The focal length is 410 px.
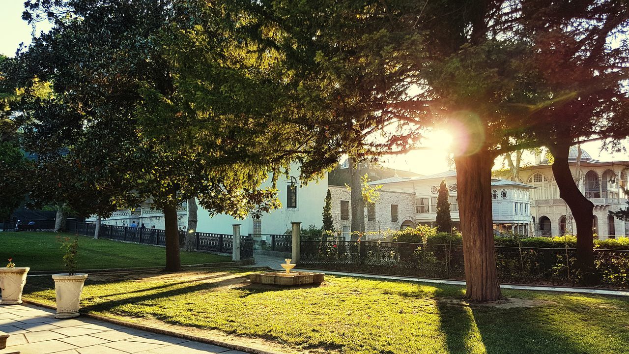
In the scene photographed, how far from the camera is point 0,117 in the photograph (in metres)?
14.8

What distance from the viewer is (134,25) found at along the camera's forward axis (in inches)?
526

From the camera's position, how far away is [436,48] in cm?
878

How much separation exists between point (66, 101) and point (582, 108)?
579 inches

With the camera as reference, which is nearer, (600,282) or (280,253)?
(600,282)

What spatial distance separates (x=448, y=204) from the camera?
77.5 ft

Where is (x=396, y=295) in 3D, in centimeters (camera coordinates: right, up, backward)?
(204, -295, -1006)

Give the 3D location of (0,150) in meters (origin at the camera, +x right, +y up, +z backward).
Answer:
(-15.78, 1.32, -20.39)

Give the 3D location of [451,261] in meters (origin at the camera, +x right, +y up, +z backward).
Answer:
(5.21, -3.21, -15.38)

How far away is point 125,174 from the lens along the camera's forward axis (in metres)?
12.5

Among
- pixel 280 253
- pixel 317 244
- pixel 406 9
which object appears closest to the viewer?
pixel 406 9

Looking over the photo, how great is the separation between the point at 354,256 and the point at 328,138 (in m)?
9.39

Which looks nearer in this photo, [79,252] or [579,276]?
[579,276]

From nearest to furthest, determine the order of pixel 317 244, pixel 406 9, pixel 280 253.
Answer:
pixel 406 9 → pixel 317 244 → pixel 280 253

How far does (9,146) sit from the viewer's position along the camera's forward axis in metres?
20.4

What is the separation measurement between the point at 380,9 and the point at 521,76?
118 inches

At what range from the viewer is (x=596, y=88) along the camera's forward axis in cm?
838

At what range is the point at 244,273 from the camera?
15547mm

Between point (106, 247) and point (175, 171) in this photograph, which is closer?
point (175, 171)

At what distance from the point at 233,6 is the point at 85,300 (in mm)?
7425

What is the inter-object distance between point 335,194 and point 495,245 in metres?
24.6

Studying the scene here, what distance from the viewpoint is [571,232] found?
121ft

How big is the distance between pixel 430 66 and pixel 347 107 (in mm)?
1995
